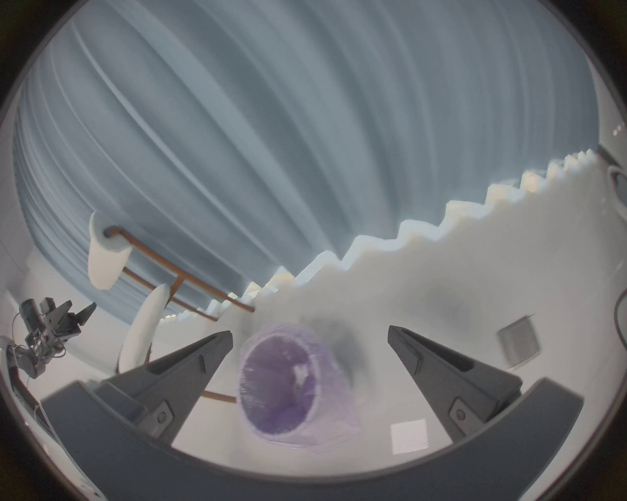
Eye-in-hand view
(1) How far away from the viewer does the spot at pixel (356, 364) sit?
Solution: ~0.439 metres
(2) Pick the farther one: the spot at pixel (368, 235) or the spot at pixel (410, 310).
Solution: the spot at pixel (368, 235)
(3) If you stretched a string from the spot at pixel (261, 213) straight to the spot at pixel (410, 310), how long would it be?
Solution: ~0.566 metres
